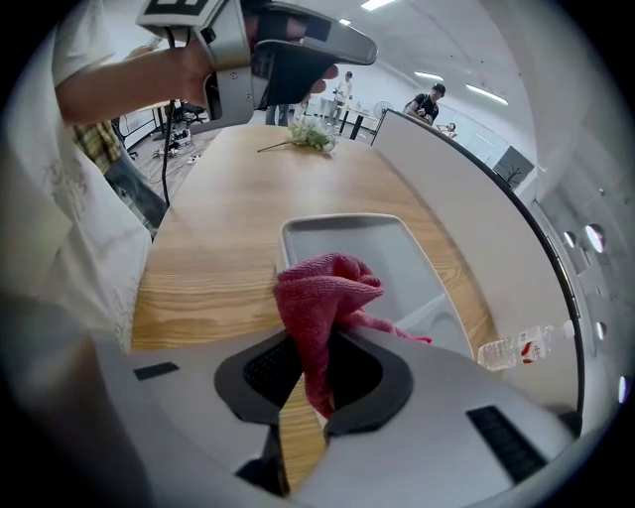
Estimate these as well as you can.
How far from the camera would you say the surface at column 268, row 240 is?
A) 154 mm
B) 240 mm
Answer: B) 240 mm
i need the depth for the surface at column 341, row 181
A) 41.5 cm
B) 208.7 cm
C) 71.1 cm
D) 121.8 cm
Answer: A) 41.5 cm
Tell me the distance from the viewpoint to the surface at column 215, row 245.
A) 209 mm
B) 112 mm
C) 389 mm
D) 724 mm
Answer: A) 209 mm
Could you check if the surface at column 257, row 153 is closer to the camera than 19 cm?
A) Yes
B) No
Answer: B) No
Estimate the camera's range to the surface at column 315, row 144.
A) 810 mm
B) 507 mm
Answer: B) 507 mm
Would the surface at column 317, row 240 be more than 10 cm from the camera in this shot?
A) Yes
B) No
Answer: A) Yes
